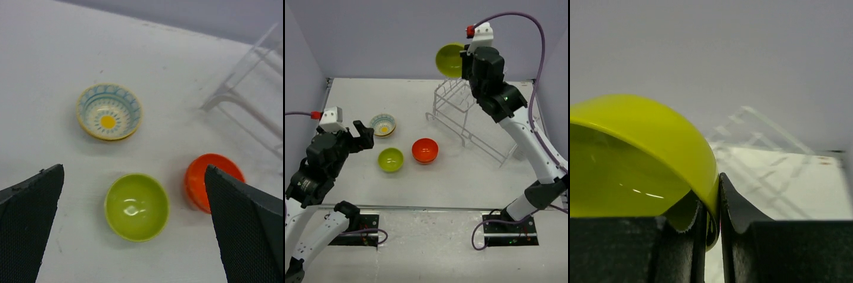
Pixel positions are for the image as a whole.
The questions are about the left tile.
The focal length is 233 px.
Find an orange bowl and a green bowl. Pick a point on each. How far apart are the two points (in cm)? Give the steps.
Orange bowl: at (197, 182), depth ≈ 46.7 cm
Green bowl: at (136, 206), depth ≈ 42.0 cm
Gap in the image plane ≈ 12.7 cm
Depth gap = 46.7 − 42.0 = 4.7 cm
Total distance = √(gap in the image plane² + depth gap²) = √(12.7² + 4.7²) = 13.5 cm
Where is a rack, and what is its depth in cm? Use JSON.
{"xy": [271, 98], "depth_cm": 66.1}
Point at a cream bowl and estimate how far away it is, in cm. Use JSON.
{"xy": [109, 112], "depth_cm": 47.8}
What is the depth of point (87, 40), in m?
0.563
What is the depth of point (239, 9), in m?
0.657
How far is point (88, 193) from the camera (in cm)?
42.3
